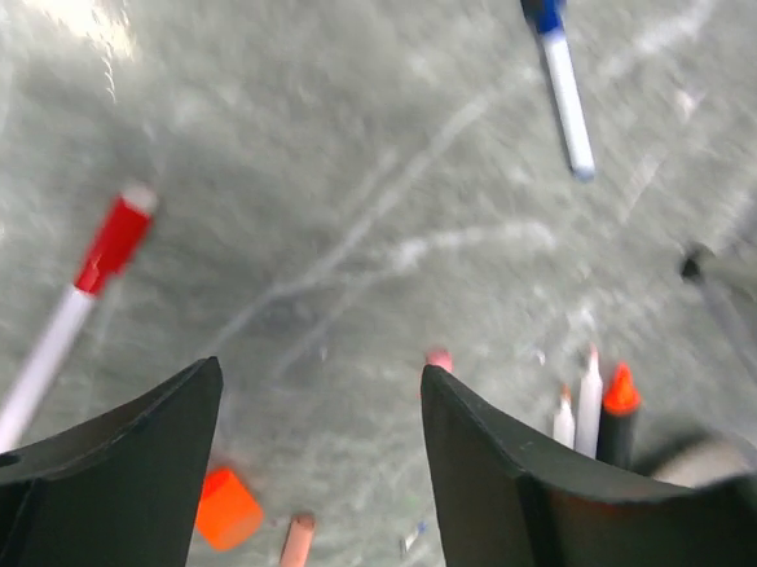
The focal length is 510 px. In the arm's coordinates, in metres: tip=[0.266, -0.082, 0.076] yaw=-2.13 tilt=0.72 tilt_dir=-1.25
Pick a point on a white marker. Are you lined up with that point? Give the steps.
White marker: pixel (589, 413)
Where the gripper would land if lowered straight down: (246, 307)
Offset right in the image ≈ 0.216 m
Offset up in the image ≈ -0.102 m
Image right, in the arm's axes = (cos(yaw), sin(yaw)) = (cos(-2.13), sin(-2.13)) = (-0.531, -0.848)
Image up, in the arm's axes = (-sin(yaw), cos(yaw)) = (0.848, -0.531)
Move = offset right · image right + offset up · image up = 0.216 · (-0.531, -0.848) + (-0.102) · (0.848, -0.531) = (-0.201, -0.129) m
Goal = tip + move = (0.266, -0.082) + (-0.201, -0.129) = (0.065, -0.211) m
Distance to move = √((-0.201)² + (-0.129)²) = 0.239 m
Lined up (within 0.02 m)? 0.239 ≥ 0.02, so no
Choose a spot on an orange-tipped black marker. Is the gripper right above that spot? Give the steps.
Orange-tipped black marker: pixel (623, 400)
Where the gripper would land if lowered straight down: (246, 307)
Offset right in the image ≈ 0.241 m
Offset up in the image ≈ -0.096 m
Image right, in the arm's axes = (cos(yaw), sin(yaw)) = (cos(-2.13), sin(-2.13)) = (-0.531, -0.848)
Image up, in the arm's axes = (-sin(yaw), cos(yaw)) = (0.848, -0.531)
Move = offset right · image right + offset up · image up = 0.241 · (-0.531, -0.848) + (-0.096) · (0.848, -0.531) = (-0.209, -0.153) m
Goal = tip + move = (0.266, -0.082) + (-0.209, -0.153) = (0.057, -0.235) m
Distance to move = √((-0.209)² + (-0.153)²) = 0.259 m
Lined up (within 0.02 m)? 0.259 ≥ 0.02, so no
